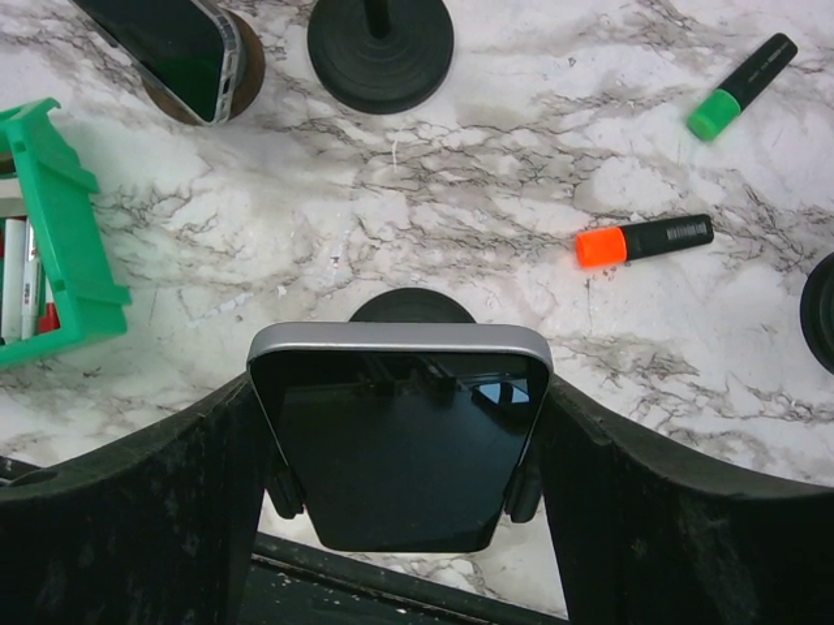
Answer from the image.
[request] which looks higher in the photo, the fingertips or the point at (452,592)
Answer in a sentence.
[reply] The fingertips are higher in the photo.
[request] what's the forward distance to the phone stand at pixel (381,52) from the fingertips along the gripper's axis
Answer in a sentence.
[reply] Depth-wise, along the approach, the phone stand at pixel (381,52) lies in front of the fingers by 0.314 m.
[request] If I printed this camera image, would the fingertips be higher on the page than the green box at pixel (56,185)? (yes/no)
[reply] No.
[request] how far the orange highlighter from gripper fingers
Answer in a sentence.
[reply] The orange highlighter lies roughly 0.293 m from the fingertips.
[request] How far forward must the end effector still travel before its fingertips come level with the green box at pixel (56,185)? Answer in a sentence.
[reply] Measured along the approach axis, the fingertips are short of the green box by 0.202 m.
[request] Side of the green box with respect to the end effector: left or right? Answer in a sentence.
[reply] With respect to the fingers, the green box is located on the left.
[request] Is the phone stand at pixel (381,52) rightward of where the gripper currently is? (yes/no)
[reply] No.
